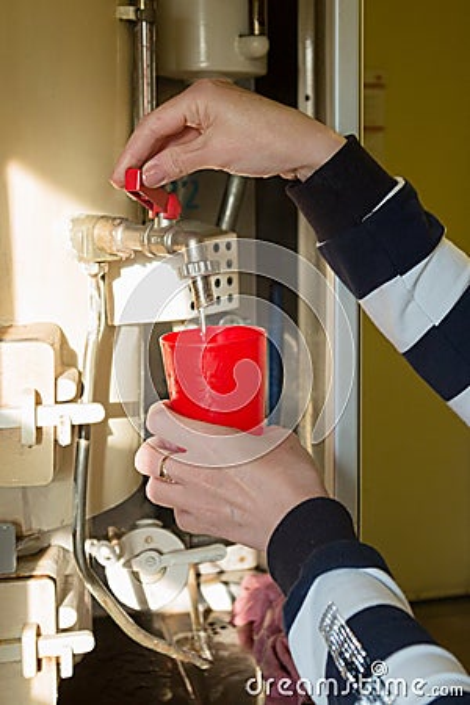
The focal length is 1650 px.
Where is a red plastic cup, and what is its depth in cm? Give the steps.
Pixel: (218, 375)
Edges: (165, 334), (263, 411)
Apparent span = √((263 - 165)² + (411 - 334)²) = 125 px
Real span ≈ 9.0 cm
Depth = focal length × real span / apparent span = 1650 × 9.0 / 125 = 118.8 cm
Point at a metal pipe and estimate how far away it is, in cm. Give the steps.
Pixel: (82, 491)
Edges: (88, 268), (132, 638)
Apparent span = √((132 - 88)² + (638 - 268)²) = 373 px
Real span ≈ 31.7 cm
Depth = focal length × real span / apparent span = 1650 × 31.7 / 373 = 140.2 cm
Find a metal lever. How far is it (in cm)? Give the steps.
Pixel: (174, 558)
Edges: (122, 566), (226, 550)
Apparent span = √((226 - 122)² + (566 - 550)²) = 105 px
Real span ≈ 9.4 cm
Depth = focal length × real span / apparent span = 1650 × 9.4 / 105 = 147.7 cm
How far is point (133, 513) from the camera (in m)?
1.502
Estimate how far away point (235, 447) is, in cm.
116.8
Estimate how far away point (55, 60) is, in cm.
133.4
